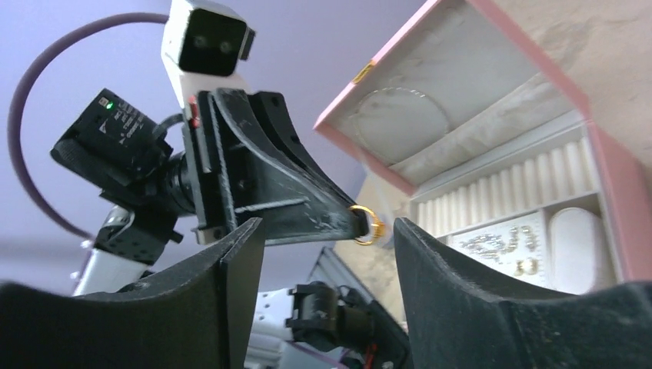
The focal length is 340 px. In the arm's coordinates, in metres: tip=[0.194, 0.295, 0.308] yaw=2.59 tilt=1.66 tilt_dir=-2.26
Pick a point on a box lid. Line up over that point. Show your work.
Box lid: at (460, 84)
Where the gripper would land: (596, 334)
Error right in the picture ~ 0.042 m (as if seen from straight overhead; perspective puts the point's pixel left of the landing spot)
Error up in the picture ~ 0.209 m
Picture right, in the arm's axes = (cos(yaw), sin(yaw)) = (cos(2.59), sin(2.59)) = (-0.852, 0.524)
Picture up, in the arm's axes = (-sin(yaw), cos(yaw)) = (-0.524, -0.852)
Move = error right * picture right + error up * picture up = 0.042 * (-0.852, 0.524) + 0.209 * (-0.524, -0.852) = (-0.145, -0.156) m
New position = tip + move = (0.194, 0.295) + (-0.145, -0.156) = (0.049, 0.139) m
Distance to move = sqrt((-0.145)**2 + (-0.156)**2) = 0.213 m
Lined up before moving (within 0.02 m)? 0.213 >= 0.02, so no
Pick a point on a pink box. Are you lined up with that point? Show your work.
Pink box: at (460, 105)
Where the gripper would land: (596, 334)
Error right in the picture ~ 0.025 m (as if seen from straight overhead; perspective puts the point's pixel left of the landing spot)
Error up in the picture ~ 0.214 m
Picture right, in the arm's axes = (cos(yaw), sin(yaw)) = (cos(2.59), sin(2.59)) = (-0.852, 0.524)
Picture up, in the arm's axes = (-sin(yaw), cos(yaw)) = (-0.524, -0.852)
Move = error right * picture right + error up * picture up = 0.025 * (-0.852, 0.524) + 0.214 * (-0.524, -0.852) = (-0.133, -0.169) m
New position = tip + move = (0.194, 0.295) + (-0.133, -0.169) = (0.061, 0.126) m
Distance to move = sqrt((-0.133)**2 + (-0.169)**2) = 0.215 m
Lined up (within 0.02 m)? 0.215 >= 0.02, so no
